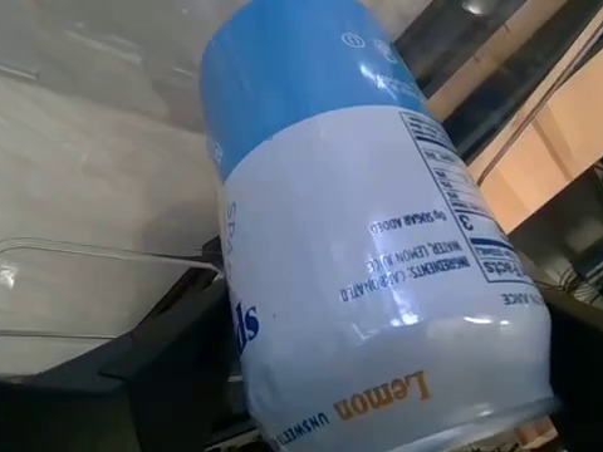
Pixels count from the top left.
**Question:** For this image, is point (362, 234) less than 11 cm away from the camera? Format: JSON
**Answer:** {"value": true}

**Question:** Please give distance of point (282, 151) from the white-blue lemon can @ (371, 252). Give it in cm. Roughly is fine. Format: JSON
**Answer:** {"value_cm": 3}

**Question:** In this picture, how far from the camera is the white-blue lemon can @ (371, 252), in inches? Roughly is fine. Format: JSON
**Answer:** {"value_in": 3}

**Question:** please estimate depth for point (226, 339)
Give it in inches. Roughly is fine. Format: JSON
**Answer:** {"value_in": 4}

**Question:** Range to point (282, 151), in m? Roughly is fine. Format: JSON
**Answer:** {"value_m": 0.09}

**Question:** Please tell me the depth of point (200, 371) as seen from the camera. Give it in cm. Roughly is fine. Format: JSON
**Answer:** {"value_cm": 8}

